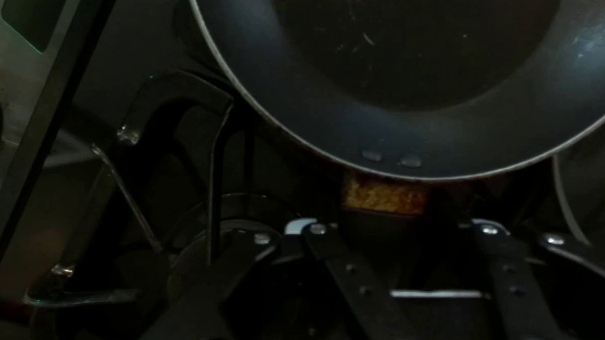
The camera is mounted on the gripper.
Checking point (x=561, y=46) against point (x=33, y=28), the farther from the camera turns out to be point (x=33, y=28).
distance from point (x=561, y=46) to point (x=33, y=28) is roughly thirty-two centimetres
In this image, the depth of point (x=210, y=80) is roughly twenty-three centimetres.
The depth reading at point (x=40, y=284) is twenty-three centimetres.
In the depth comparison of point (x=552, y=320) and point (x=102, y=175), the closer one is point (x=552, y=320).
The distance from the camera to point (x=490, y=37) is eighteen centimetres.
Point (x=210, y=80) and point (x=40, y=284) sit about seventeen centimetres from each other.
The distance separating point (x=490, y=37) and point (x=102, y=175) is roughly twenty-three centimetres.
